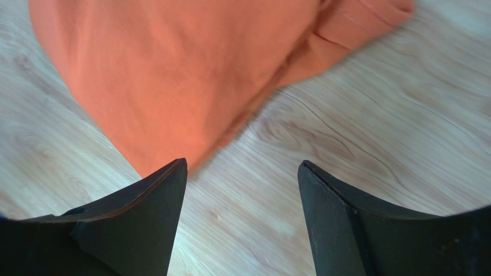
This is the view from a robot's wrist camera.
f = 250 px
[request] Current distance from fingertips to the orange cloth at (173,65)?
[reply] 77 mm
